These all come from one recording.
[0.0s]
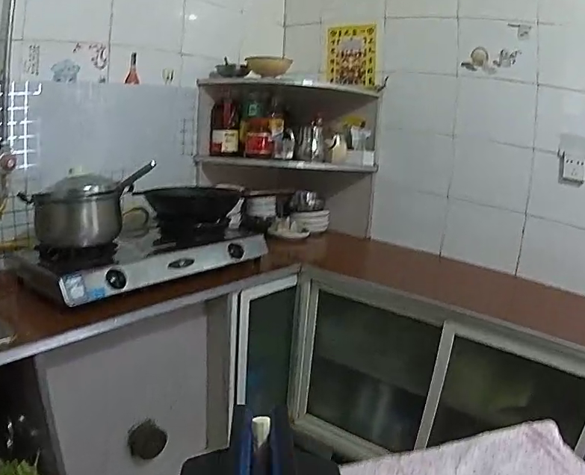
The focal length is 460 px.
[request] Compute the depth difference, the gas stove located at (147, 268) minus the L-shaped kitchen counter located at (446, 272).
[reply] -0.47 m
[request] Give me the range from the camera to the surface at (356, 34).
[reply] 1.92 m
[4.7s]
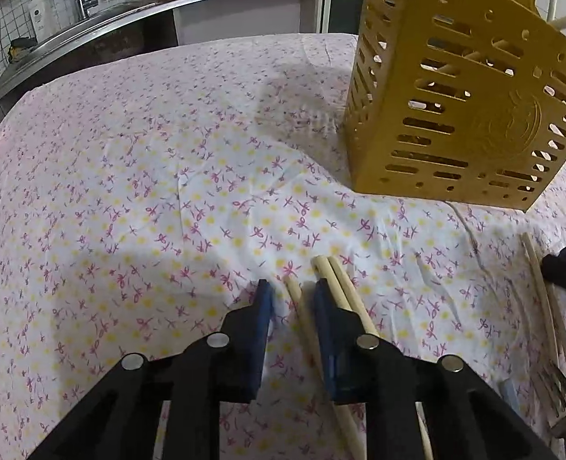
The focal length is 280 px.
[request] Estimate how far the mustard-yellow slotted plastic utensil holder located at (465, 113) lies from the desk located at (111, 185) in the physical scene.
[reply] 0.21 m
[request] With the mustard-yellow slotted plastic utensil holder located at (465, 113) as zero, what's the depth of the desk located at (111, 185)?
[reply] 0.05 m
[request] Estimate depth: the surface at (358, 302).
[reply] 0.12 m
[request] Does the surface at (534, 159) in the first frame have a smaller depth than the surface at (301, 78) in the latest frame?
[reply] no
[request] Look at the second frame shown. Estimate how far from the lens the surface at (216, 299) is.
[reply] 0.12 m
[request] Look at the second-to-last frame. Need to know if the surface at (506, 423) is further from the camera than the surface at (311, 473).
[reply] yes
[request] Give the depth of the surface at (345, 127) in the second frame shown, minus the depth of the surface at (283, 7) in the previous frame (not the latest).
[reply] -1.93 m
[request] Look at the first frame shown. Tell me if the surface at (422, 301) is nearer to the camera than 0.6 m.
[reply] no
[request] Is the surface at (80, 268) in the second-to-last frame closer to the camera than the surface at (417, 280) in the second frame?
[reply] no
